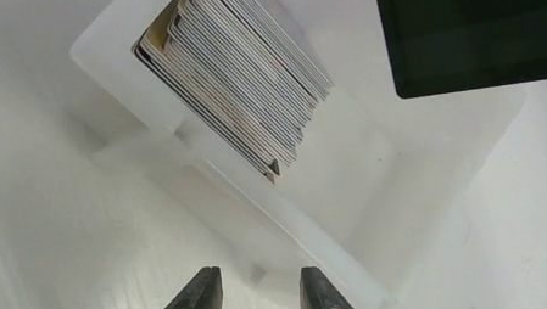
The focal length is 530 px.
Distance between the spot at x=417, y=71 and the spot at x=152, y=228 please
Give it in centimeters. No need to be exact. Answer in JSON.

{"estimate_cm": 12}

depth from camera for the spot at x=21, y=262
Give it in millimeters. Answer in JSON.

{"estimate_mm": 183}

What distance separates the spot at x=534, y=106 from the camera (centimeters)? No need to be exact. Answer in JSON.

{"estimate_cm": 37}

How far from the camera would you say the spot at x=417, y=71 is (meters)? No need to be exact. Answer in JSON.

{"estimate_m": 0.17}

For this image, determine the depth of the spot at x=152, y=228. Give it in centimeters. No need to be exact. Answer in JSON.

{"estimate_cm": 21}

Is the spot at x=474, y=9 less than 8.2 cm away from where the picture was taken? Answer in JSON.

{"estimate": false}

